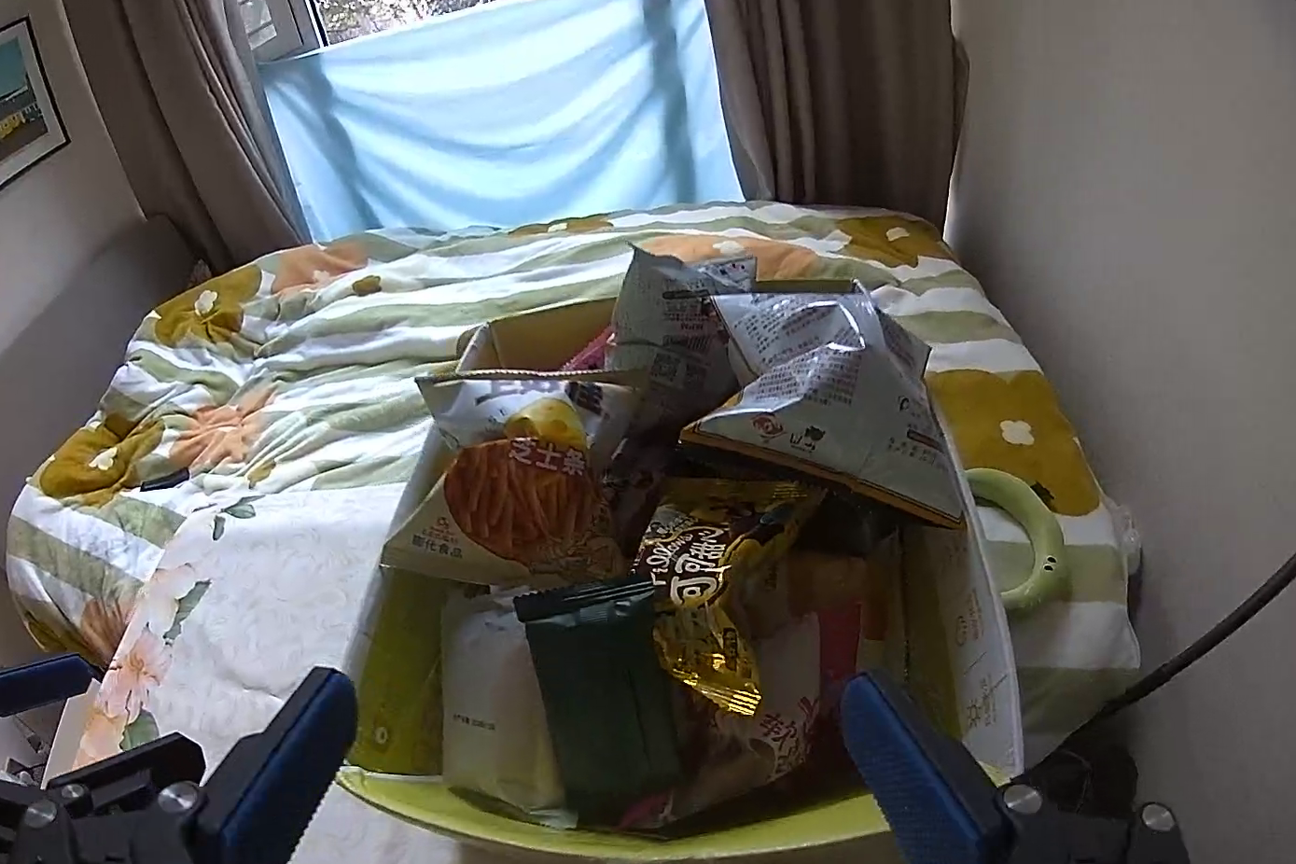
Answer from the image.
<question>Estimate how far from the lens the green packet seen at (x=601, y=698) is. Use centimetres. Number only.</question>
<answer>21.6</answer>
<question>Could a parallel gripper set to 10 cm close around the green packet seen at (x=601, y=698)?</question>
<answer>yes</answer>
